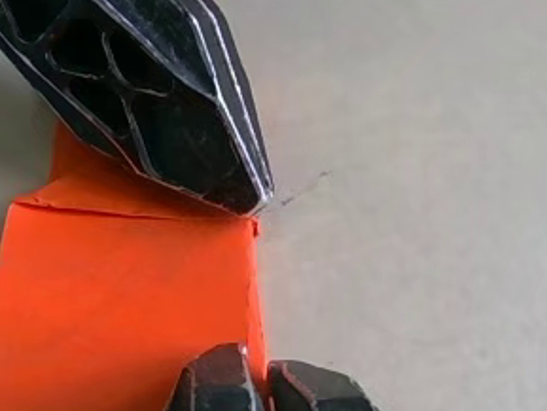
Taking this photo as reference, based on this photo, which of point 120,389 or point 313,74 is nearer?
point 120,389

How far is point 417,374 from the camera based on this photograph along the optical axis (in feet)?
0.381

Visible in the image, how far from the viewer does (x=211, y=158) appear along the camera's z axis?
11.8 centimetres

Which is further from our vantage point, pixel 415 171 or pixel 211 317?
pixel 415 171

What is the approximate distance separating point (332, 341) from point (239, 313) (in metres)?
0.017

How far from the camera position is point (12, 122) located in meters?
0.138

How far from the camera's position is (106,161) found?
123 millimetres

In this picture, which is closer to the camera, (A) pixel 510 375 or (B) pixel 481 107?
(A) pixel 510 375

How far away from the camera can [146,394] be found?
99 mm

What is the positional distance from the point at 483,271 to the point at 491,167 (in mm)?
27

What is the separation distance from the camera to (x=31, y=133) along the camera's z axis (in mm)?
137

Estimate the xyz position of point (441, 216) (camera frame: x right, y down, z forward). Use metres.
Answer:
(0.031, 0.002, 0.139)

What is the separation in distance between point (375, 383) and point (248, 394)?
0.130 ft

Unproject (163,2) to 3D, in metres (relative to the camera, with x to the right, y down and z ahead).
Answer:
(-0.016, -0.029, 0.109)

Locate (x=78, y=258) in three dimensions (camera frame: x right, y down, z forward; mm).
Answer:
(-30, 8, 113)

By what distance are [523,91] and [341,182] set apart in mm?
56

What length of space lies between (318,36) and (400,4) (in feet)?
0.091

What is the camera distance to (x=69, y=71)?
0.373ft

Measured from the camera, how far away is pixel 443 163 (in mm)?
149

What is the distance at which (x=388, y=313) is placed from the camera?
0.403 ft
